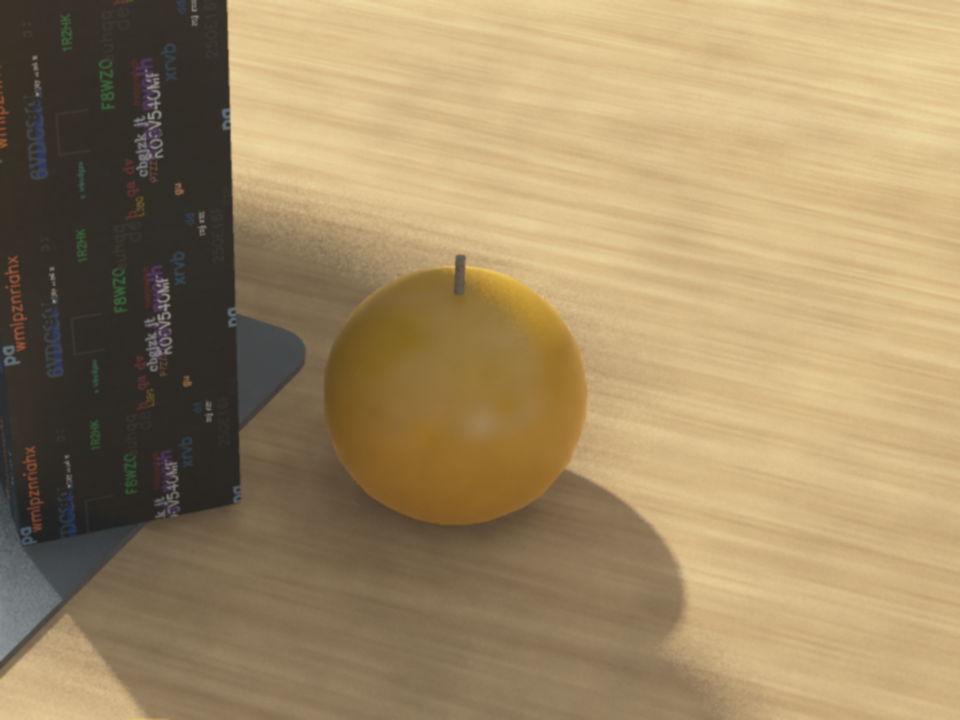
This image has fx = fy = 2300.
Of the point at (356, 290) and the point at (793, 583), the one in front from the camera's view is the point at (793, 583).
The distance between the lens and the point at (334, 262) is 67.9 cm.
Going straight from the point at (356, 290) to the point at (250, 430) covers 7.4 cm.
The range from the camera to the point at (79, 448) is 55.2 cm.
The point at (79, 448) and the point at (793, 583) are 17.7 cm apart.
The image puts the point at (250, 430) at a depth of 60.9 cm.
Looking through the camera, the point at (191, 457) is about 56.5 cm away.
